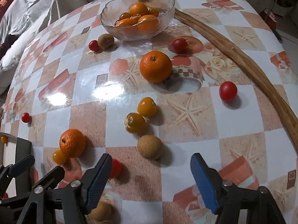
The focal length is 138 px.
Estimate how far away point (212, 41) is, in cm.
16.1
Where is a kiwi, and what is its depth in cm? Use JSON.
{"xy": [105, 40], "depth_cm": 18.5}
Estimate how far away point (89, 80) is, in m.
0.191
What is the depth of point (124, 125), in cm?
16.1
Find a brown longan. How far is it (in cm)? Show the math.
Pixel: (150, 147)
Edge pixels: (137, 145), (163, 149)
Size in the image = sqrt((163 - 137)**2 + (149 - 145)**2) = 26 px
True size ~ 2.6 cm
Depth = focal length * true size / size in the image = 138 * 2.6 / 26 = 13.8 cm
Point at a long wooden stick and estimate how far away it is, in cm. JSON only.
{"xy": [254, 75], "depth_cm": 13.3}
